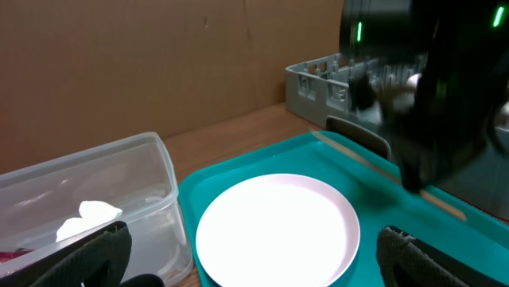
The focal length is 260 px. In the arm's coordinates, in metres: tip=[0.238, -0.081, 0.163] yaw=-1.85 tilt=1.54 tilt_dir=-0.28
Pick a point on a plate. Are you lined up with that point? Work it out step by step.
Plate: at (278, 232)
Going straight down, the gripper lands: below the image
Offset right in the image ≈ 0.008 m
Offset up in the image ≈ 0.155 m
Image right, in the arm's axes = (cos(yaw), sin(yaw)) = (cos(-1.85), sin(-1.85)) = (-0.276, -0.961)
Image up, in the arm's axes = (-sin(yaw), cos(yaw)) = (0.961, -0.276)
Move = offset right · image right + offset up · image up = 0.008 · (-0.276, -0.961) + 0.155 · (0.961, -0.276) = (0.147, -0.050) m
Target = tip + move = (0.238, -0.081) + (0.147, -0.050) = (0.385, -0.131) m
Distance to move = √(0.147² + (-0.050)²) = 0.155 m
Lined up (within 0.02 m)? 0.155 ≥ 0.02, so no
